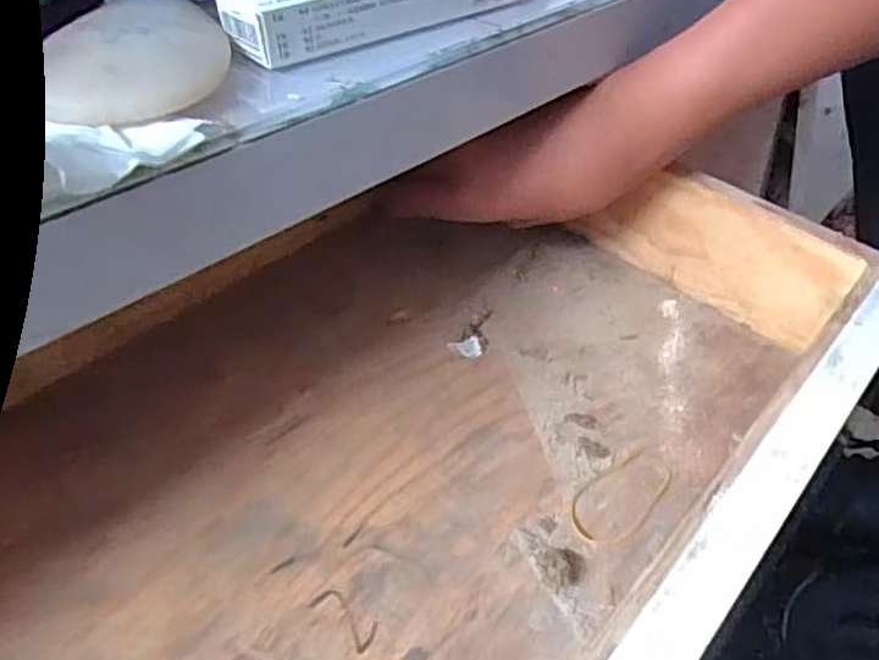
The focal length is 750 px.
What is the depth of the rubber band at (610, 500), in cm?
32.9
